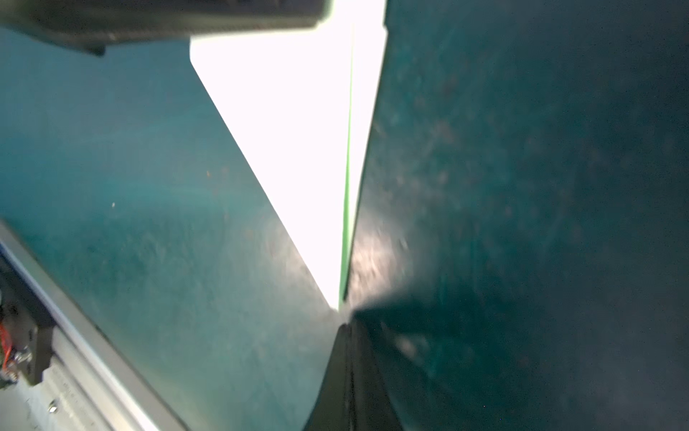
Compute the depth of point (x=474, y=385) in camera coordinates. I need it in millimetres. I'd say 82 millimetres.
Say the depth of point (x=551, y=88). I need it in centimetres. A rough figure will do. 7 centimetres, roughly.
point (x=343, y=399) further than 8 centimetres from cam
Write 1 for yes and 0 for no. 0
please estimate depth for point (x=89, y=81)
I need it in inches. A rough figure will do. The depth is 6 inches.
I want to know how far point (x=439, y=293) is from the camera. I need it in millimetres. About 84 millimetres from the camera.
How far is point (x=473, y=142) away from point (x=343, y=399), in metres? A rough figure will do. Somewhere around 0.08 metres.
